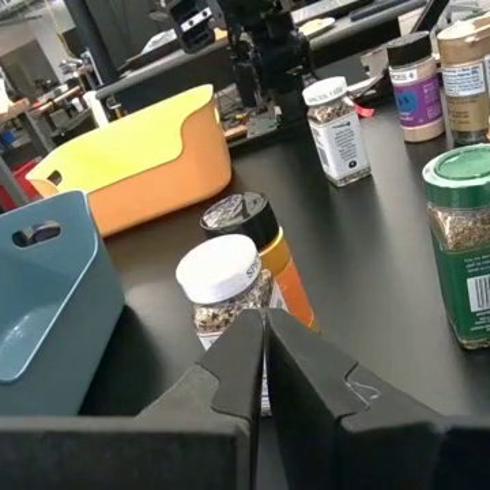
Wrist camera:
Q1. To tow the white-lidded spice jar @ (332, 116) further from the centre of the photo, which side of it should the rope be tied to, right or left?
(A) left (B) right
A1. B

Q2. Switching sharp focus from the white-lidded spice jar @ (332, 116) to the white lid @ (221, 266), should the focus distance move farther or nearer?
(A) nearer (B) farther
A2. A

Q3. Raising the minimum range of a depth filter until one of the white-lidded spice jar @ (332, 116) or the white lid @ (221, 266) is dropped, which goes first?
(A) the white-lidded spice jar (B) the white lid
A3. B

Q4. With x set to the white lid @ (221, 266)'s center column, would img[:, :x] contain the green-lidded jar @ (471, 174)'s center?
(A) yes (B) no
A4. B

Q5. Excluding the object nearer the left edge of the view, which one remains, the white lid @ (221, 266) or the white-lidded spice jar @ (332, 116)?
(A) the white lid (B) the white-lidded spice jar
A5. B

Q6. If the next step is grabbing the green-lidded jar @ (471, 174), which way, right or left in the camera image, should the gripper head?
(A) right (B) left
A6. A

